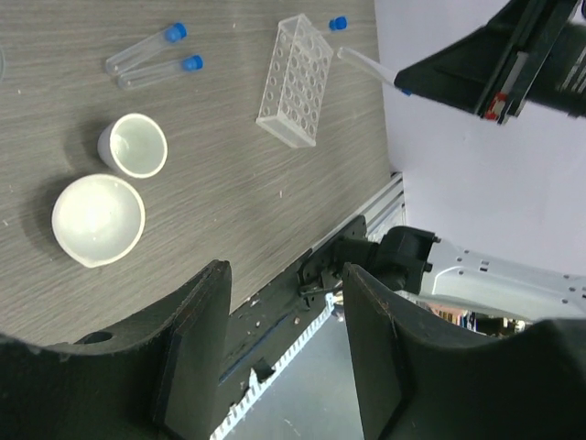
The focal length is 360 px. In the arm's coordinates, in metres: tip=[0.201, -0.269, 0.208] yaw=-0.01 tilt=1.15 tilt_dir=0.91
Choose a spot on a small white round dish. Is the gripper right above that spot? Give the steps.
Small white round dish: pixel (98, 213)
Spot straight below the gripper: (85, 237)
Offset right in the picture ≈ 0.012 m
Offset up in the picture ≈ 0.017 m
Picture right, in the arm's axes = (cos(yaw), sin(yaw)) = (cos(-0.01), sin(-0.01)) = (1.000, -0.010)
Picture up, in the arm's axes = (-sin(yaw), cos(yaw)) = (0.010, 1.000)
Move = offset right × picture right + offset up × picture up = 0.012 × (1.000, -0.010) + 0.017 × (0.010, 1.000) = (0.012, 0.017) m
New position = tip + move = (0.201, -0.269) + (0.012, 0.017) = (0.213, -0.252) m
Length of the move = √(0.012² + 0.017²) = 0.021 m
Lined up (within 0.02 m)? 0.021 ≥ 0.02, so no
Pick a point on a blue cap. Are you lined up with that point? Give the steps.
Blue cap: pixel (176, 32)
Spot straight below the gripper: (85, 237)
Offset right in the picture ≈ 0.080 m
Offset up in the picture ≈ 0.172 m
Picture right, in the arm's axes = (cos(yaw), sin(yaw)) = (cos(-0.01), sin(-0.01)) = (1.000, -0.010)
Picture up, in the arm's axes = (-sin(yaw), cos(yaw)) = (0.010, 1.000)
Move = offset right × picture right + offset up × picture up = 0.080 × (1.000, -0.010) + 0.172 × (0.010, 1.000) = (0.082, 0.171) m
New position = tip + move = (0.201, -0.269) + (0.082, 0.171) = (0.283, -0.098) m
Length of the move = √(0.082² + 0.171²) = 0.190 m
Lined up (within 0.02 m)? 0.190 ≥ 0.02, so no
